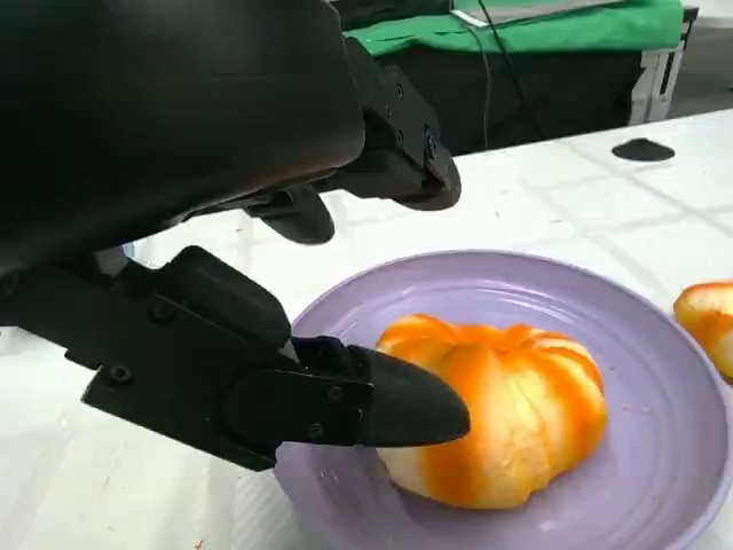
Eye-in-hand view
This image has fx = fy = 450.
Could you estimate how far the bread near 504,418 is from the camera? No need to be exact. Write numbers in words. six inches
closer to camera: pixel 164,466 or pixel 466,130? pixel 164,466
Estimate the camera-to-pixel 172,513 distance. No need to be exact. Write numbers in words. eight inches
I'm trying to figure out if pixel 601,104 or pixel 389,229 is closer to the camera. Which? pixel 389,229
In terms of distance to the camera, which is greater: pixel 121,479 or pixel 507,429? pixel 121,479
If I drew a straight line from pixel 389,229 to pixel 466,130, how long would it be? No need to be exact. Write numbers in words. sixteen inches
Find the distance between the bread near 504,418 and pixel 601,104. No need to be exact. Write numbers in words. twenty-eight inches
